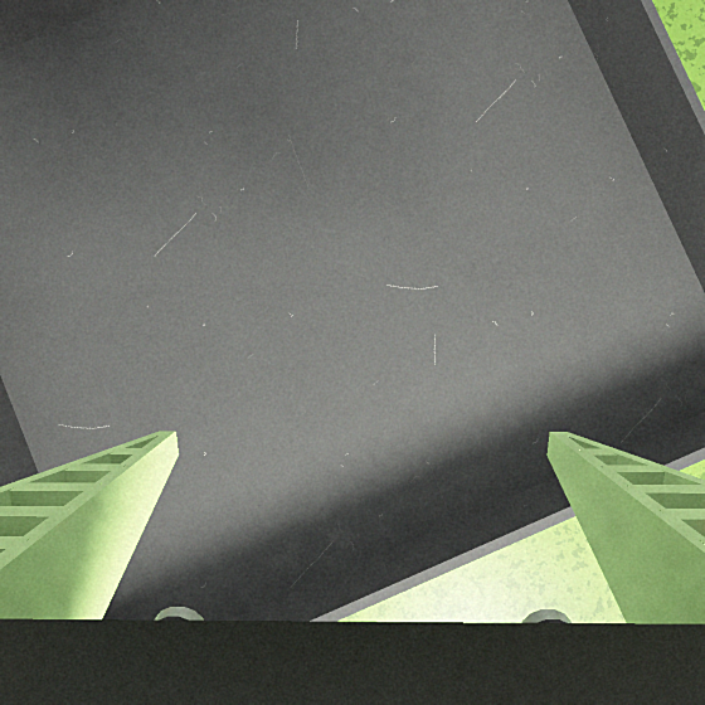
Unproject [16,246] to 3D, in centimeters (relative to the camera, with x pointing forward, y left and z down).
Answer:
(22.4, 13.9, -4.4)

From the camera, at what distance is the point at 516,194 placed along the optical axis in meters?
0.226

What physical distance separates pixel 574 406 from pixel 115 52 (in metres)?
0.242

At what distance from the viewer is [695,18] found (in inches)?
9.20

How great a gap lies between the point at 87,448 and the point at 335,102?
0.176m

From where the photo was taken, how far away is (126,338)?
8.74 inches

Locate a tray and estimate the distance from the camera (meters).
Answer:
(345, 276), 0.224 meters

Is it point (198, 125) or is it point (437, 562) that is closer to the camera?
point (437, 562)

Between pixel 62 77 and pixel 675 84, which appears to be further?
pixel 62 77

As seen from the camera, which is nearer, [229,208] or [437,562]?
[437,562]

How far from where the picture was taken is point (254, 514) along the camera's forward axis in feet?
0.716

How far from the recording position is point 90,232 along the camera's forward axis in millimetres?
225

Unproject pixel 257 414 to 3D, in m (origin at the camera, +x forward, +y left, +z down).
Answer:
(0.220, 0.039, 0.025)

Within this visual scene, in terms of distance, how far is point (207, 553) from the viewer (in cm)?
21.7

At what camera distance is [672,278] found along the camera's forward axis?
0.224 m

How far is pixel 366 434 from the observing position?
220mm

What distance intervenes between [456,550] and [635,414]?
0.096 metres

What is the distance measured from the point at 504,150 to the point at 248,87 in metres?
0.111
